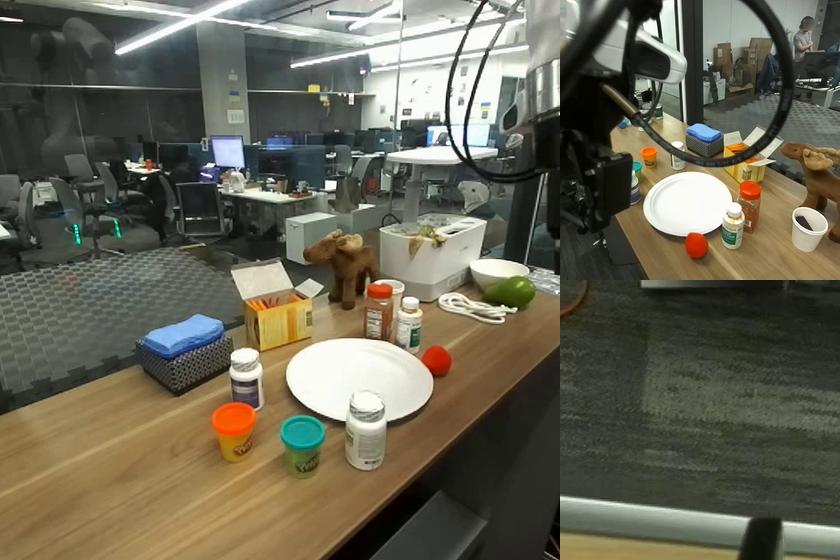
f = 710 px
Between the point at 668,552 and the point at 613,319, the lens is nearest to the point at 668,552.
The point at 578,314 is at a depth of 5.1 ft.
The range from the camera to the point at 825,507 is 5.1 ft.
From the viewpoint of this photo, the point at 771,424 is 5.1 ft away.
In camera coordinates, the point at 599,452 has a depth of 5.1 ft.
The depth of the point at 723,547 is 1.2 ft.
